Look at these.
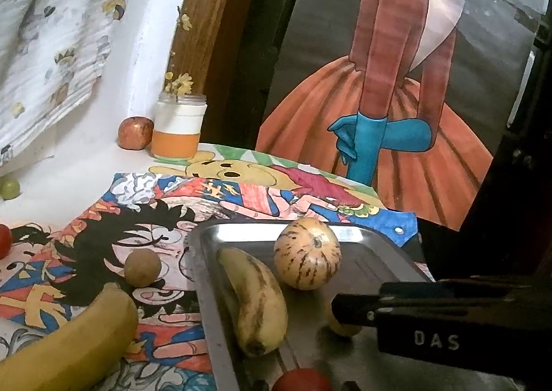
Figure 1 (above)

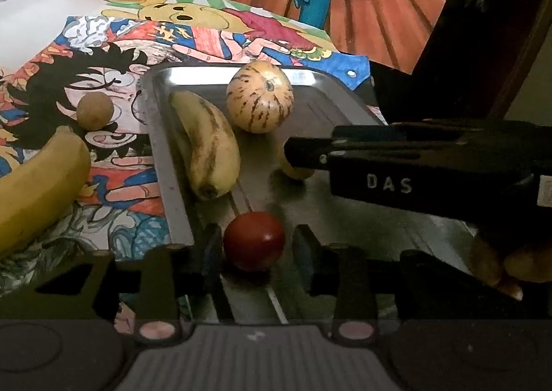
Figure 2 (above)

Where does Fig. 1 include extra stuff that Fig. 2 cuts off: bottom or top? top
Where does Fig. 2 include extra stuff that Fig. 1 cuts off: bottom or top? bottom
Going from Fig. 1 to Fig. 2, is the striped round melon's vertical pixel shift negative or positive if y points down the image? negative
